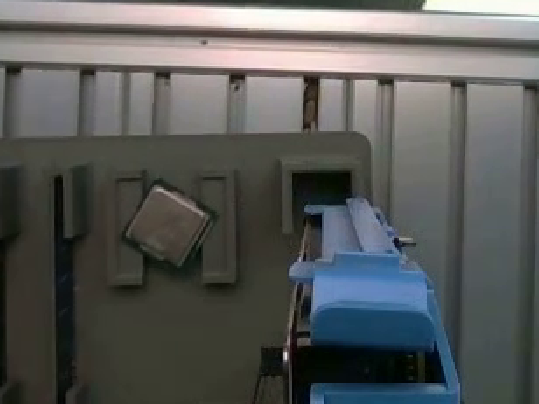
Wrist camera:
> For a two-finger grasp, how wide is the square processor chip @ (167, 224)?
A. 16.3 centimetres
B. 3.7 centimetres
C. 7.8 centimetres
B
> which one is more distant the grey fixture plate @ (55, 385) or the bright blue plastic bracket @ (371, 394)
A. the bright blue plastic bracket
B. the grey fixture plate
B
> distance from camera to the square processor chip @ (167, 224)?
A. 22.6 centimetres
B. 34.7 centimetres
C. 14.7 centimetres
B
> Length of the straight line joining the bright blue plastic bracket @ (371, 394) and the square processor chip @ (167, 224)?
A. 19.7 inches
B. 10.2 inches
B
